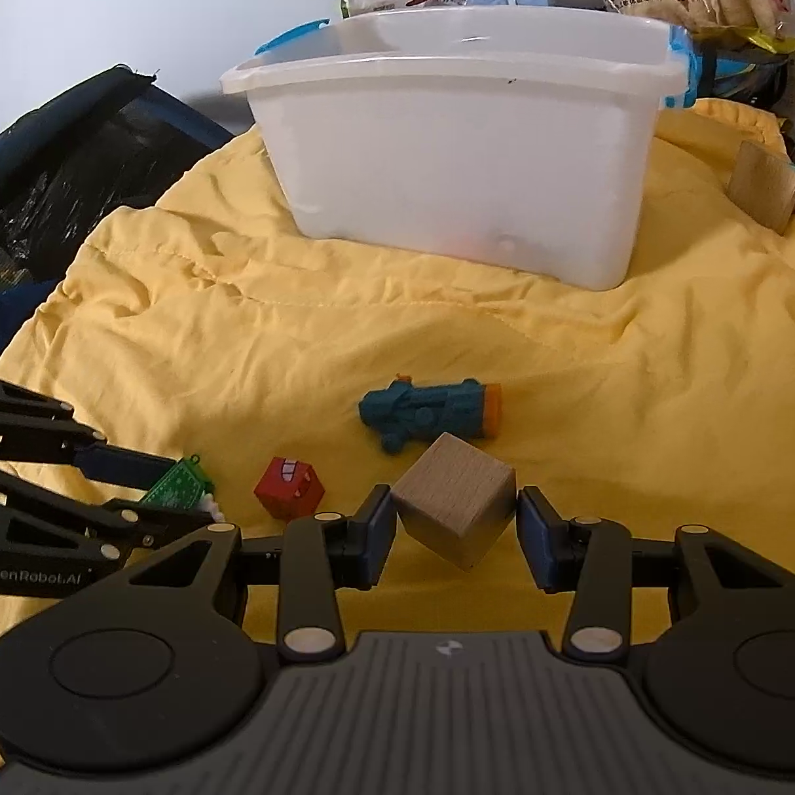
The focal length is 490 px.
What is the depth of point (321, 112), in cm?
24.3
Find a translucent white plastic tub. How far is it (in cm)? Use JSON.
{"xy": [489, 134], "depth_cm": 22.2}
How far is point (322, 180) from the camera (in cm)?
29.0
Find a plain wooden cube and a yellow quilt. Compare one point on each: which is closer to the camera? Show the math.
Plain wooden cube: at (456, 498), depth ≈ 13.6 cm
Yellow quilt: at (722, 391), depth ≈ 21.0 cm
Comparison: 13.6 < 21.0
Closer to the camera: plain wooden cube
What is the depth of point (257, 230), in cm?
34.2
